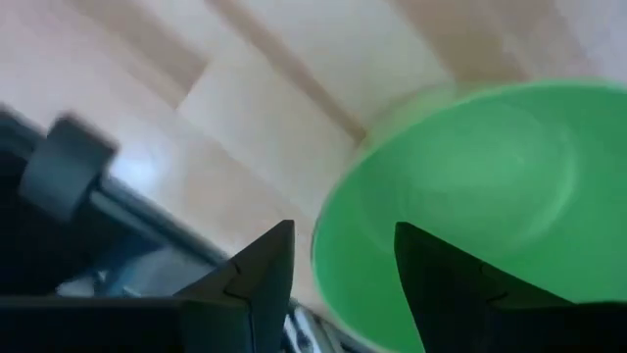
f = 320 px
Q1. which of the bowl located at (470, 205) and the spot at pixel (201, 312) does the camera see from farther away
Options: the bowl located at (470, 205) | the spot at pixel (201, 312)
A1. the bowl located at (470, 205)

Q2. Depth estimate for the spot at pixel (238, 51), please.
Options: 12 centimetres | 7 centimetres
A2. 12 centimetres

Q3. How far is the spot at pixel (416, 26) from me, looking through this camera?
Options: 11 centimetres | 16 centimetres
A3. 11 centimetres

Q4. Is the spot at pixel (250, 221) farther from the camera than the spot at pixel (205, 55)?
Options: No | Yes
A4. Yes

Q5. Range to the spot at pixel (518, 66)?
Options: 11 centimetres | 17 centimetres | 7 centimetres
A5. 11 centimetres

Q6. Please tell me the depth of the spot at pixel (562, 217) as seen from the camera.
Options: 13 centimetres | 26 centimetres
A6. 13 centimetres

